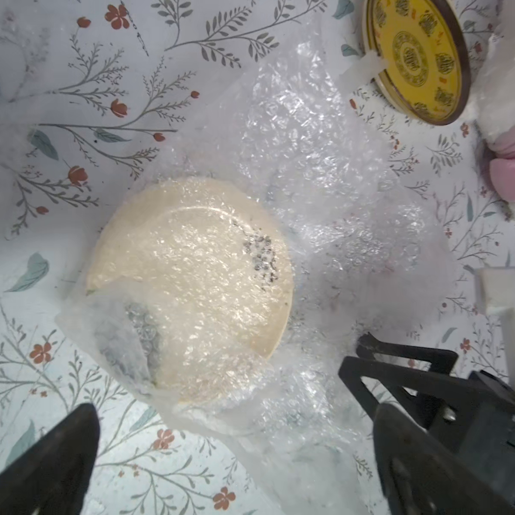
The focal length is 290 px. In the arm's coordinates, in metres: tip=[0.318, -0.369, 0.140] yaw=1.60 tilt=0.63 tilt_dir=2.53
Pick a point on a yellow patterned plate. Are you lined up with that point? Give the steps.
Yellow patterned plate: at (417, 57)
Where the gripper would land if it went straight down: (170, 332)
Gap right in the picture ≈ 0.263 m
Gap up in the picture ≈ 0.256 m
Picture right, in the arm's axes = (cos(yaw), sin(yaw)) = (cos(1.60), sin(1.60)) = (-0.029, 1.000)
Picture up, in the arm's axes = (-sin(yaw), cos(yaw)) = (-1.000, -0.029)
Move = gap right × picture right + gap up × picture up = 0.263 × (-0.029, 1.000) + 0.256 × (-1.000, -0.029) = (-0.264, 0.256) m
Target = tip + move = (0.318, -0.369) + (-0.264, 0.256) = (0.054, -0.113) m
Distance to move = √((-0.264)² + 0.256²) = 0.368 m
Lined up (within 0.02 m)? 0.368 ≥ 0.02, so no
